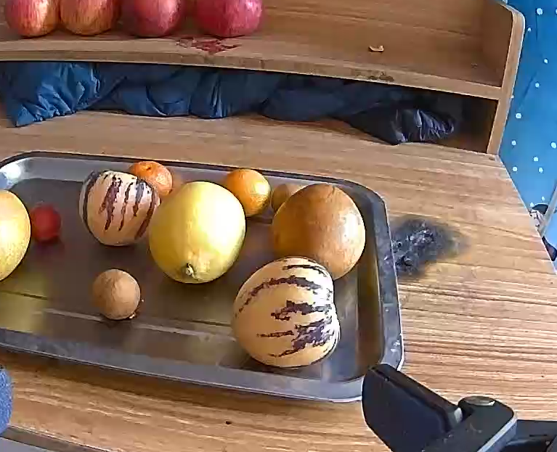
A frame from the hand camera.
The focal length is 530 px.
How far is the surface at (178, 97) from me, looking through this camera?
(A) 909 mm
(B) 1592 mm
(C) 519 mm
C
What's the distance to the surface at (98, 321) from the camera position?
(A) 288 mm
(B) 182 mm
A
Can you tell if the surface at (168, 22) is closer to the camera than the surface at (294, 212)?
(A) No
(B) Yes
A
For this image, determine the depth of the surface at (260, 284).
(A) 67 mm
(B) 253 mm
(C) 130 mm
B
